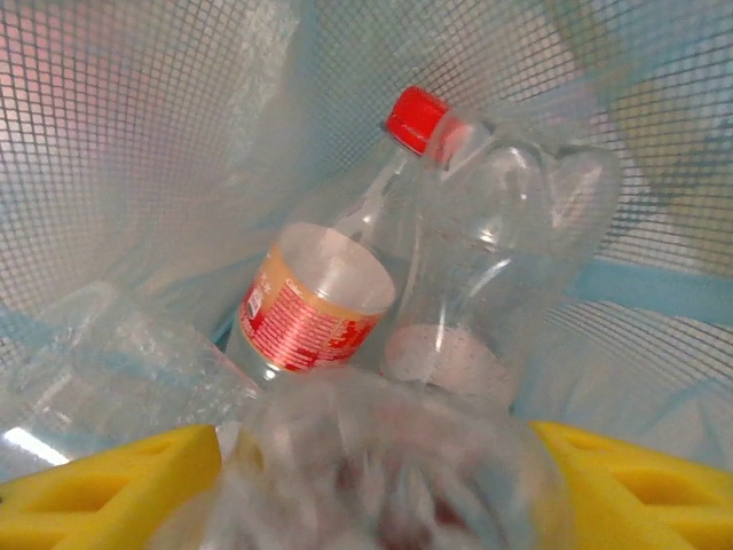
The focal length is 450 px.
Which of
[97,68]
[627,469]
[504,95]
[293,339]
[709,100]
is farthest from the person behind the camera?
[293,339]

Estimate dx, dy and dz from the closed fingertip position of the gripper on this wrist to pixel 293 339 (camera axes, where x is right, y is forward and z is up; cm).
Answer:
(-3.0, 10.1, 0.8)

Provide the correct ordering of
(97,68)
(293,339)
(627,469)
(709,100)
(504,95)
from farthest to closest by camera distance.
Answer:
1. (293,339)
2. (504,95)
3. (97,68)
4. (709,100)
5. (627,469)

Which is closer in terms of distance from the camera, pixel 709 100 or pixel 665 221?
pixel 709 100

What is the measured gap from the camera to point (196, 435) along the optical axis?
0.273ft

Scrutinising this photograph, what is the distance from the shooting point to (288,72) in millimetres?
162

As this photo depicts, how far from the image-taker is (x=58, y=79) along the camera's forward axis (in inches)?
4.90

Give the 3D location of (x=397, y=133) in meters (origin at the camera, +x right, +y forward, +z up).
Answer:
(0.014, 0.166, 0.053)

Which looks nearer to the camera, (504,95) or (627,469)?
(627,469)

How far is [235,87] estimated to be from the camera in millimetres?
157

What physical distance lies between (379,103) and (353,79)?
1.8 centimetres

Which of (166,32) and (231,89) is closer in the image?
(166,32)

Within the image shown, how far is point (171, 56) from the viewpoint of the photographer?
0.139 m

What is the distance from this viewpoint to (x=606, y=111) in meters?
0.133

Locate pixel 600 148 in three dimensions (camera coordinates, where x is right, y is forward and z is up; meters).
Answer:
(0.073, 0.137, 0.039)

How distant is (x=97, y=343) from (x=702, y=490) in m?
0.148

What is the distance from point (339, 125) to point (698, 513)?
0.572ft

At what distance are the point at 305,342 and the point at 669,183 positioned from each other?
141 millimetres

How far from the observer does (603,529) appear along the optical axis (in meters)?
0.063

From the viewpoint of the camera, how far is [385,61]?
0.541 feet

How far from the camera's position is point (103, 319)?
0.137m

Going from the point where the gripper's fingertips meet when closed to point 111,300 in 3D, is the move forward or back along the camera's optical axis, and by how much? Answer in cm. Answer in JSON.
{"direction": "forward", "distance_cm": 4.6}

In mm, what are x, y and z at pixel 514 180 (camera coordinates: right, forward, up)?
(47, 137, 29)

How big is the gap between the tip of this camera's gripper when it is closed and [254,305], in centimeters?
12.1

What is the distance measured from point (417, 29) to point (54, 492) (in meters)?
0.158

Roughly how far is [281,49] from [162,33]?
0.125 ft

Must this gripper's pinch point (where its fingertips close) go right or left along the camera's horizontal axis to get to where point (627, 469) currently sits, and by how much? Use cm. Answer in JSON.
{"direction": "right", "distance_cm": 4.0}
